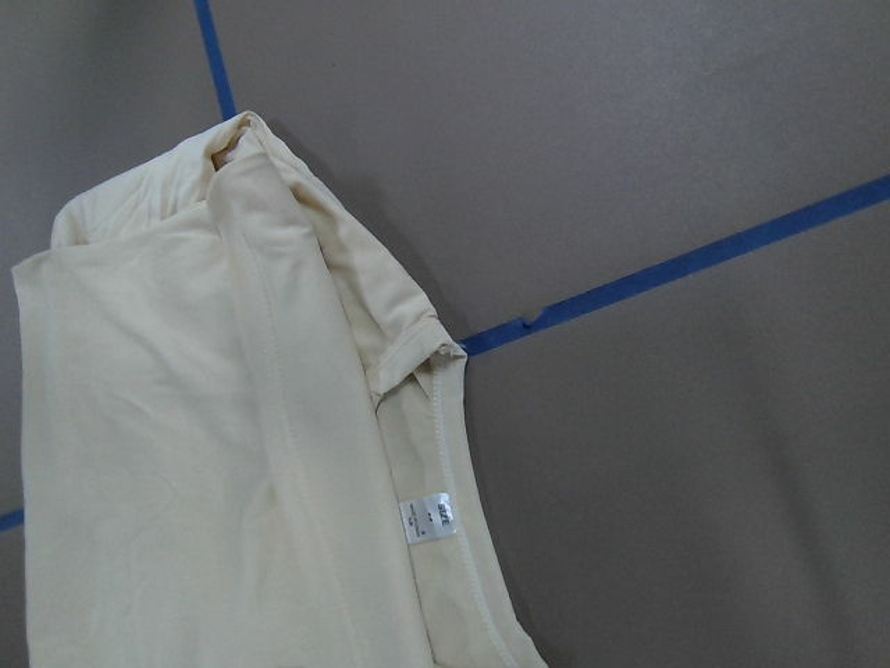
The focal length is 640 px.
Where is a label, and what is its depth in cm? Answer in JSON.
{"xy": [427, 518], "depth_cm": 31.1}
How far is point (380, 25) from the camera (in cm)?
37.2
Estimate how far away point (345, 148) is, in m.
0.369
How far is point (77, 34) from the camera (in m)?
0.455
